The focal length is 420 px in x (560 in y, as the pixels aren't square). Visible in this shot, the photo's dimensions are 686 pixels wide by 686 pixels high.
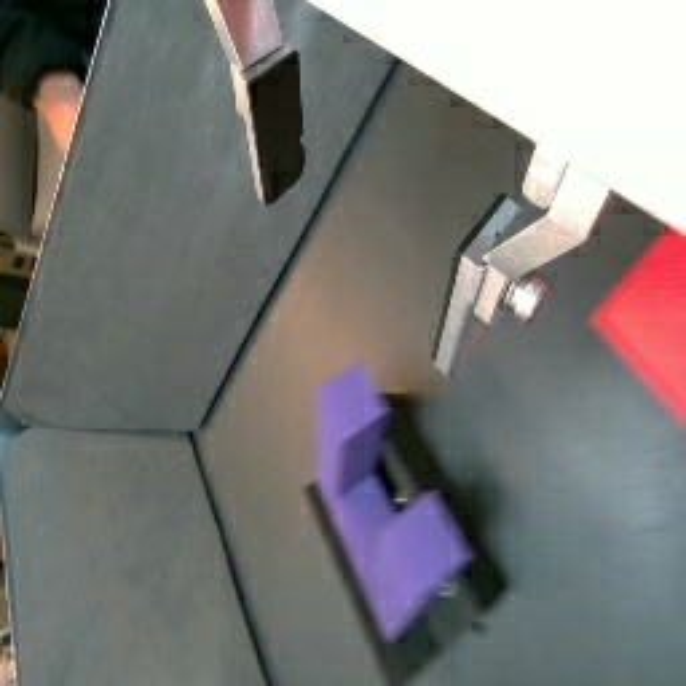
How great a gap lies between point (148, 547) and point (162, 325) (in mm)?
172

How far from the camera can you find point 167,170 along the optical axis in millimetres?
376

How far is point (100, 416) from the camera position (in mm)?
476

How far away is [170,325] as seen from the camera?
1.404 ft

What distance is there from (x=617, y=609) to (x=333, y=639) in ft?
0.677

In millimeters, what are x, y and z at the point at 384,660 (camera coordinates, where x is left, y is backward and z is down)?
(-32, -268, 154)

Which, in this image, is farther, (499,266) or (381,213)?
(381,213)

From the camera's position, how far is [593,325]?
0.770 feet

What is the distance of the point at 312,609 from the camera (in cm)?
35.5

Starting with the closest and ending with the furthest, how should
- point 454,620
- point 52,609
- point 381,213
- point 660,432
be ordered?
point 660,432
point 454,620
point 381,213
point 52,609

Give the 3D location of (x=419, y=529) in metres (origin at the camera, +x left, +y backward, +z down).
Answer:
(-0.042, -0.207, 0.069)

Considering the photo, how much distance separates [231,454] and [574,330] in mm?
329

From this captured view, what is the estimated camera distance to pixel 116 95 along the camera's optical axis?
1.180 feet

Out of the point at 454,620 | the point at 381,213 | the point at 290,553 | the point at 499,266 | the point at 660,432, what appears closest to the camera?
the point at 499,266

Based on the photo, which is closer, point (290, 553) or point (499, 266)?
point (499, 266)

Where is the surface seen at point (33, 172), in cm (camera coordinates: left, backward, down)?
(127.4, -174.6, -53.8)

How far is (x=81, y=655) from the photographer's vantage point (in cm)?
38.7

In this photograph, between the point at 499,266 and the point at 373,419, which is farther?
the point at 373,419

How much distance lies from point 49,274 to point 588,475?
48.7cm

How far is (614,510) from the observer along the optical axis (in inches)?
8.78

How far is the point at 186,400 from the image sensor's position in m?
0.455

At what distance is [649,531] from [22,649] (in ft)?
1.674

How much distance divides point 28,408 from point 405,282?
452 mm
